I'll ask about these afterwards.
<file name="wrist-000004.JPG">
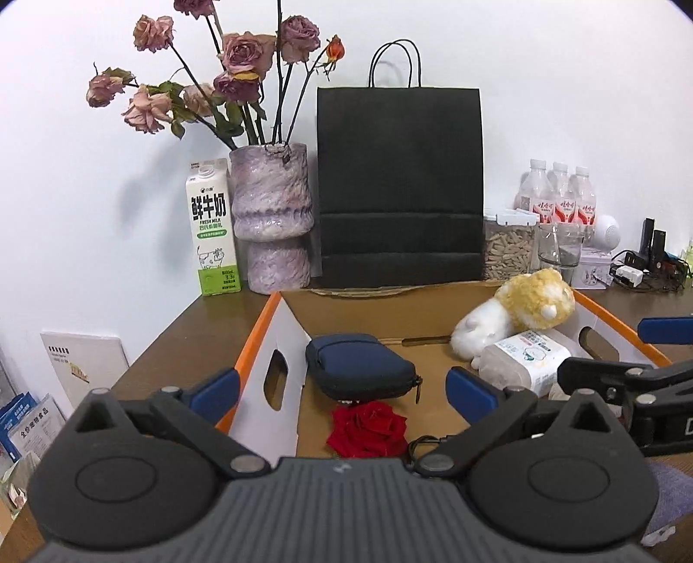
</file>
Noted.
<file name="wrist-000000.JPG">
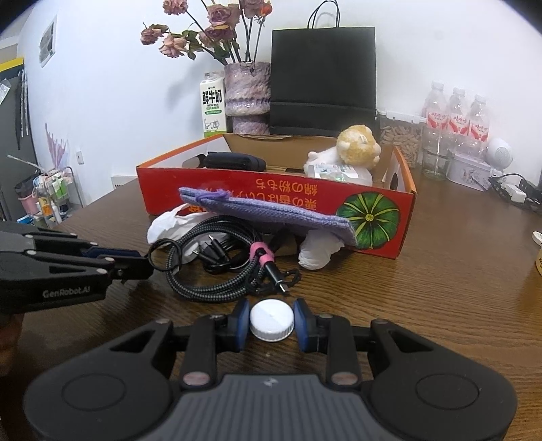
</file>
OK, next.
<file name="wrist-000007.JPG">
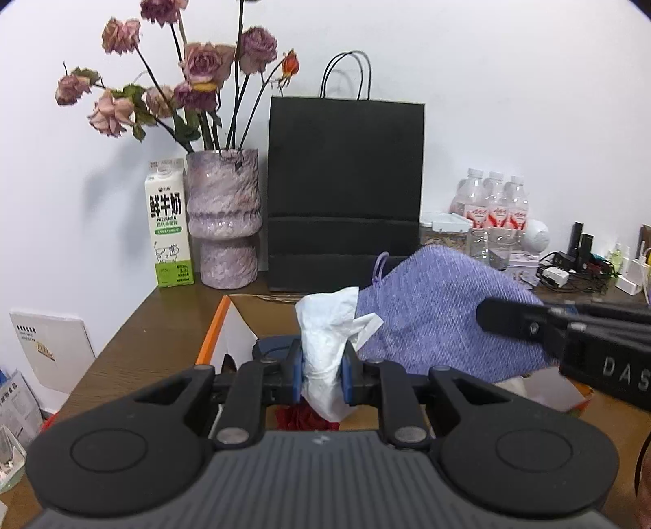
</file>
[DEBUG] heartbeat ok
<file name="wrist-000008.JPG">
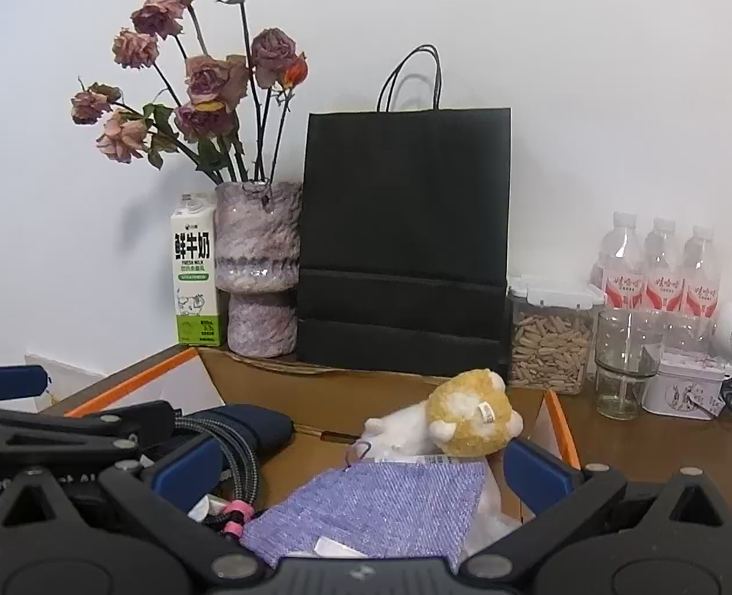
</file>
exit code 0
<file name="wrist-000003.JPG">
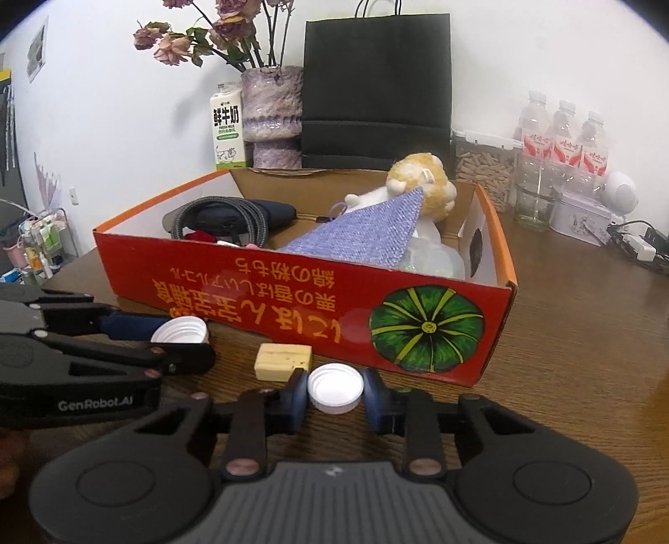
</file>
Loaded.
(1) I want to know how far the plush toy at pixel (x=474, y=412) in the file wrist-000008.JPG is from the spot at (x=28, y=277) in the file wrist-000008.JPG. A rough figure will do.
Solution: That's roughly 1214 millimeters.
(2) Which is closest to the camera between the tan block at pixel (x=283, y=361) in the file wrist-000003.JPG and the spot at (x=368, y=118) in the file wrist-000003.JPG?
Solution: The tan block at pixel (x=283, y=361) in the file wrist-000003.JPG is closest.
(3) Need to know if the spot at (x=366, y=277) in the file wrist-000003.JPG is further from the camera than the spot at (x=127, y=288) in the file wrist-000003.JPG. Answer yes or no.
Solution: no
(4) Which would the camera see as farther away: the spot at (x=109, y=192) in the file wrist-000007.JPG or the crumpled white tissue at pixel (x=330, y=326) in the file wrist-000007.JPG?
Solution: It would be the spot at (x=109, y=192) in the file wrist-000007.JPG.
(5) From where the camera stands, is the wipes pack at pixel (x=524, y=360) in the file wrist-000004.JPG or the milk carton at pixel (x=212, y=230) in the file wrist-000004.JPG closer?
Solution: The wipes pack is closest.
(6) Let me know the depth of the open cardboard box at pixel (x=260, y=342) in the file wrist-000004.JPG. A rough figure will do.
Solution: Its depth is about 248 millimeters.
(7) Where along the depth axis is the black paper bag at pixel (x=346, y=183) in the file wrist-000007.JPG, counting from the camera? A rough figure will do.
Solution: It's about 476 millimeters away.
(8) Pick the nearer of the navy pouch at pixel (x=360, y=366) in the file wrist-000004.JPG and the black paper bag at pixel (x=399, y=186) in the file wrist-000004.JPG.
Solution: The navy pouch is closer to the camera.
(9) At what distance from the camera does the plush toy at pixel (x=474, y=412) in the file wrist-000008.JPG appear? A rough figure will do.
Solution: It's 245 millimeters away.
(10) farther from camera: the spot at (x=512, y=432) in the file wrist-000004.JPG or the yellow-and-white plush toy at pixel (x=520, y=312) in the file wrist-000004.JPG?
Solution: The more distant is the yellow-and-white plush toy at pixel (x=520, y=312) in the file wrist-000004.JPG.
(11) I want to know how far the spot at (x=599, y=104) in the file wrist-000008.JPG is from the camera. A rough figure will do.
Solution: The spot at (x=599, y=104) in the file wrist-000008.JPG sits about 495 millimeters away.
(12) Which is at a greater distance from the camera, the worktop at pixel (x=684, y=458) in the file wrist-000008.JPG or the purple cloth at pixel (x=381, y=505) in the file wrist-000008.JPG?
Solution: The worktop is further away.
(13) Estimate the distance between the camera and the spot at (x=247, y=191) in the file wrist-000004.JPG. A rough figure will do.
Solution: It's about 461 millimeters away.
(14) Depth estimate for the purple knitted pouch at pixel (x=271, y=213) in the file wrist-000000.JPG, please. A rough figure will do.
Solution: Approximately 178 millimeters.
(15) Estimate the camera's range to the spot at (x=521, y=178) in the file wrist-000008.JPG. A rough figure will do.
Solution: I'd estimate 552 millimeters.
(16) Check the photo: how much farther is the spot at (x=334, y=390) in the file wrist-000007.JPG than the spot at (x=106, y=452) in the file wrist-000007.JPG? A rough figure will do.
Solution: Estimated 79 millimeters.
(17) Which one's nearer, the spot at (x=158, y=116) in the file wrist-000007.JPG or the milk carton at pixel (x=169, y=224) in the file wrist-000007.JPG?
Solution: The spot at (x=158, y=116) in the file wrist-000007.JPG is in front.
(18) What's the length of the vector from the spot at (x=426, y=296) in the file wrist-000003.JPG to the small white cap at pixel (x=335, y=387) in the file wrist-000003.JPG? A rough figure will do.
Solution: That's roughly 62 millimeters.
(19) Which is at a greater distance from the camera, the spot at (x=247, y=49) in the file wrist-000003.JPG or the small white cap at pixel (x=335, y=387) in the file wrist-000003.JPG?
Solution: I think the spot at (x=247, y=49) in the file wrist-000003.JPG.
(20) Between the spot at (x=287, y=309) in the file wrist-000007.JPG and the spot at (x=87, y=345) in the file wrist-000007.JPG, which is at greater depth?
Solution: Farther: the spot at (x=87, y=345) in the file wrist-000007.JPG
